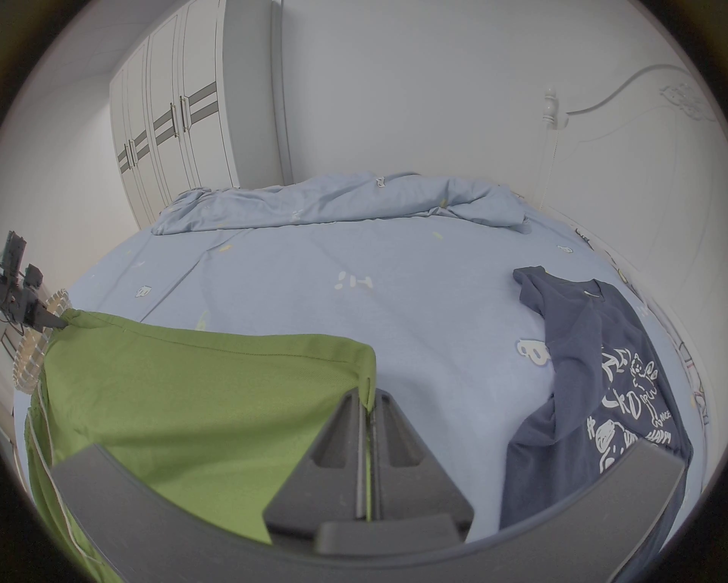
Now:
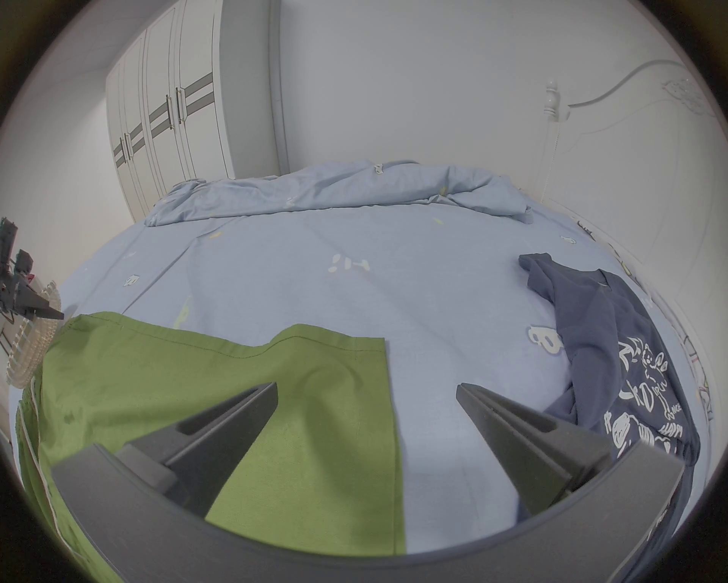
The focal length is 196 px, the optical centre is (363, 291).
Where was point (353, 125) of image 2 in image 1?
[355, 134]
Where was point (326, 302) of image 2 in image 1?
[334, 318]
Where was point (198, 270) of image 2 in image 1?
[210, 284]
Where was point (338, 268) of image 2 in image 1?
[344, 286]
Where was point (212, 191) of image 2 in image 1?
[219, 202]
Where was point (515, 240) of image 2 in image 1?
[511, 253]
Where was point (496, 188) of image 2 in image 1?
[495, 200]
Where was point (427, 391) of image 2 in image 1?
[423, 399]
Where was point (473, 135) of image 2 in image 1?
[473, 142]
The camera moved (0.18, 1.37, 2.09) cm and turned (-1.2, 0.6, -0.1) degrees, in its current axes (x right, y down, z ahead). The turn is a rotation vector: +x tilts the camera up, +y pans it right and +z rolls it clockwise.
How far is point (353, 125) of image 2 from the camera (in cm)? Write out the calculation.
In image 1: (355, 134)
Lens distortion: too large to triangulate
Depth by eye ≈ 104.0 cm
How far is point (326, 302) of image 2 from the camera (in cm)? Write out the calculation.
In image 1: (334, 318)
Lens distortion: small
Without the rotation = (334, 318) rotated by (1.2, -0.6, 0.1) degrees = (332, 314)
Shift in y = 314 - 302 = 12 px
Pixels from centre = 314 - 291 = 23 px
Depth = (focal length * move down - pixels from centre * move ahead) / shift = (196 * 1.37 - 23 * 2.09) / 12 = (268.52 - 48.07) / 12 = 220.45 / 12 = 18.4 cm
